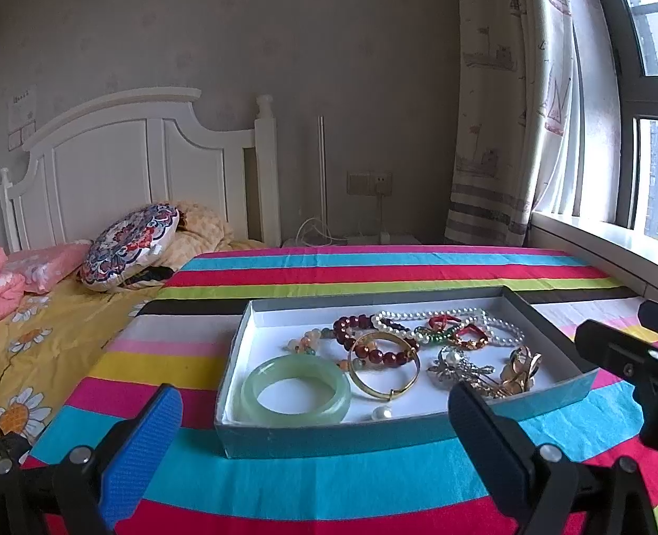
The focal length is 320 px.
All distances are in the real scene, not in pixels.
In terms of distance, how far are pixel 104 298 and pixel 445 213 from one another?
48.99 inches

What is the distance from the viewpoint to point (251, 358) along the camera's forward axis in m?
0.274

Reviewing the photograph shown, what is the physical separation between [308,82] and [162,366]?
111.9 centimetres

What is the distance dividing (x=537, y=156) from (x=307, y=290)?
662 mm

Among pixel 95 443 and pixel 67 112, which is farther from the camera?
pixel 67 112

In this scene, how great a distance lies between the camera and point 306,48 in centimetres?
102.0

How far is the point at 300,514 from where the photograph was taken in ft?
0.451

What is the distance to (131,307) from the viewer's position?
72.8cm

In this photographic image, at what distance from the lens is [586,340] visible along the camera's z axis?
0.112 meters

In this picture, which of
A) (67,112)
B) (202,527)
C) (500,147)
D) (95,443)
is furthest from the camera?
(67,112)

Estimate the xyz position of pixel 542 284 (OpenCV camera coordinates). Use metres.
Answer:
(0.333, 0.019, 0.429)

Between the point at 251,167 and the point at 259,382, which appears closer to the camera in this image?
the point at 259,382

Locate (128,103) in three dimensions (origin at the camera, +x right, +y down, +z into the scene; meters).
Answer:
(-0.788, -0.680, 1.002)

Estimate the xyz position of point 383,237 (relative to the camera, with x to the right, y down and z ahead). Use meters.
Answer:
(0.188, -0.104, 1.112)

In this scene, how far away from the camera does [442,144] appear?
115.1cm

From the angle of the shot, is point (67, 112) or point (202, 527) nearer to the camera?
point (202, 527)

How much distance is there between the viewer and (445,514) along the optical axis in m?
0.131

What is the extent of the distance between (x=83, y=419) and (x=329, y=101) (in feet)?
3.874

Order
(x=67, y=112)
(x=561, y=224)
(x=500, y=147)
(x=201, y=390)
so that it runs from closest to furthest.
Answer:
1. (x=201, y=390)
2. (x=561, y=224)
3. (x=500, y=147)
4. (x=67, y=112)

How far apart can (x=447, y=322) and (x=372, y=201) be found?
0.942 meters

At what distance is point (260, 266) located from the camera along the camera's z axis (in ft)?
1.683

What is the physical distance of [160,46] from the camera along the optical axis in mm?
967

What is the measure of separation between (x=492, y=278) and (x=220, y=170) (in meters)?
1.012
